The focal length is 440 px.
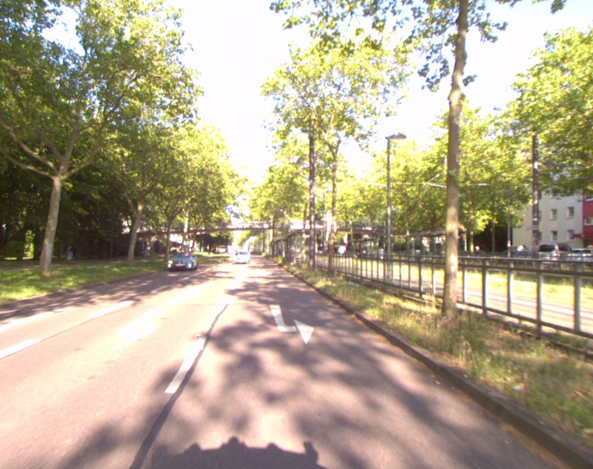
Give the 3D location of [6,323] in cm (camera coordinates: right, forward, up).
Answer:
(-687, 982, -210)

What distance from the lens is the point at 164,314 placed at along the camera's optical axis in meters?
11.1

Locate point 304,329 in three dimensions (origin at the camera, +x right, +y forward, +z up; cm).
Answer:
(11, 900, -193)

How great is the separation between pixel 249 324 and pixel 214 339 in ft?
5.44

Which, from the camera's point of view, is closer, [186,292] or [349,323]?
[349,323]

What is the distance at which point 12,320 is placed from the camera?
34.2 feet

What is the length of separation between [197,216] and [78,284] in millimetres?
49439

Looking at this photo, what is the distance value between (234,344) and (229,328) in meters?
1.53

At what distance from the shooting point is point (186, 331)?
29.3 feet

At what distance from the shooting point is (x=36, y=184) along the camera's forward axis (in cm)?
3414

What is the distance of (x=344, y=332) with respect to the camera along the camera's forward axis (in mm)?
8614

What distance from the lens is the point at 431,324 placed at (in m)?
7.82

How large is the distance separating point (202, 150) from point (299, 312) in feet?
64.0

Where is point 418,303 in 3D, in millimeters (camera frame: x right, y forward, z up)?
(2650, 10155, -1545)

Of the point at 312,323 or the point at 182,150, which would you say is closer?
the point at 312,323

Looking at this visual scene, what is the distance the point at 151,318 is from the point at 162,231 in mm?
69094

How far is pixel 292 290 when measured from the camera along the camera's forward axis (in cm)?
1688

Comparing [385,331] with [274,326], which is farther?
[274,326]

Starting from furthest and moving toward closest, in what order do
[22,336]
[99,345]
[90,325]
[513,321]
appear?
[90,325] > [22,336] > [99,345] > [513,321]

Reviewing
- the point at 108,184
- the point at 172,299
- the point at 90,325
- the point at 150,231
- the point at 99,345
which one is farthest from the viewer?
the point at 150,231

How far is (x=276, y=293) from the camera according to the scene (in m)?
15.9

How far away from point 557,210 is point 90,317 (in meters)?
62.8

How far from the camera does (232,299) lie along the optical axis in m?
14.4
